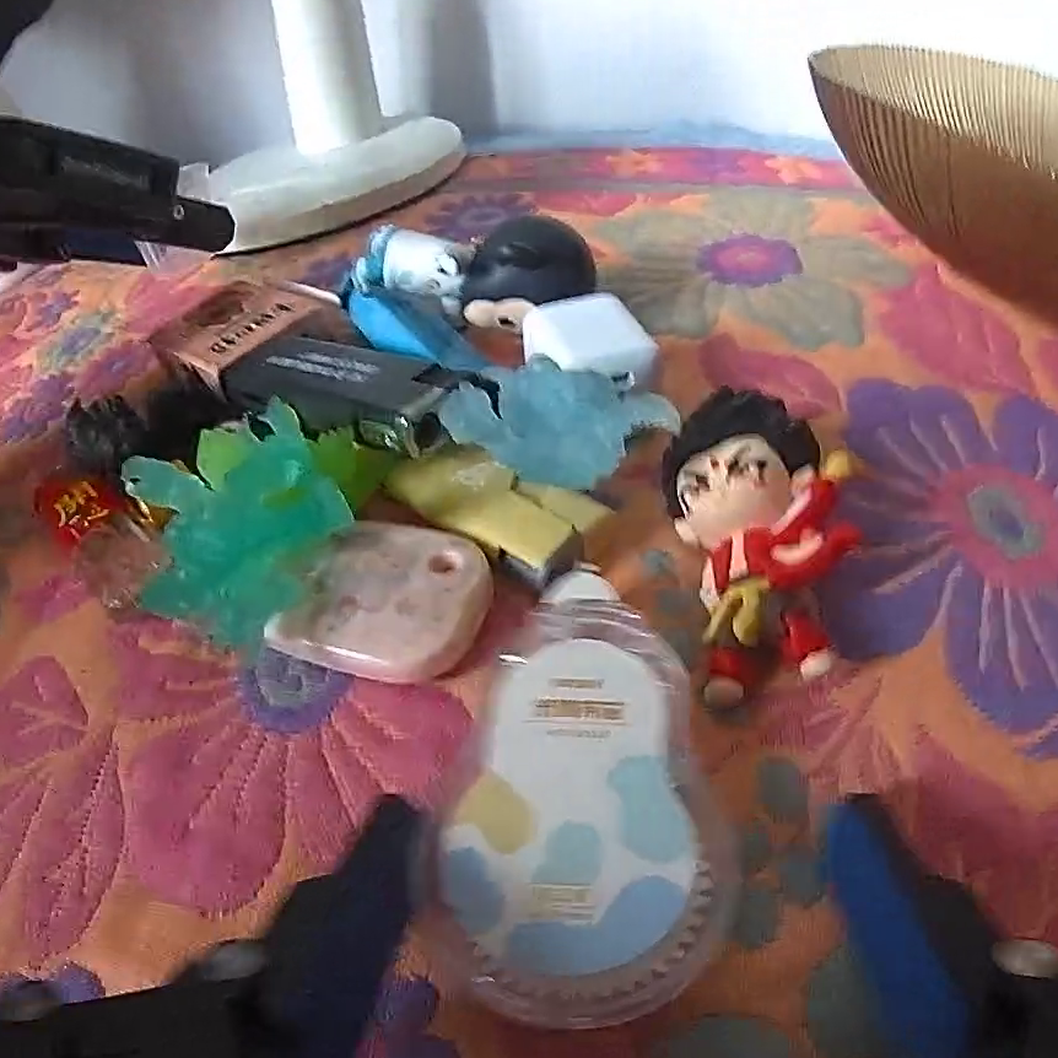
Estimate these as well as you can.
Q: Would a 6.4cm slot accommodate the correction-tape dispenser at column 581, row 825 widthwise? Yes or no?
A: Yes.
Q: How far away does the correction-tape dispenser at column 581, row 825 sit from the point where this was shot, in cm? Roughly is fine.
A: 10cm.
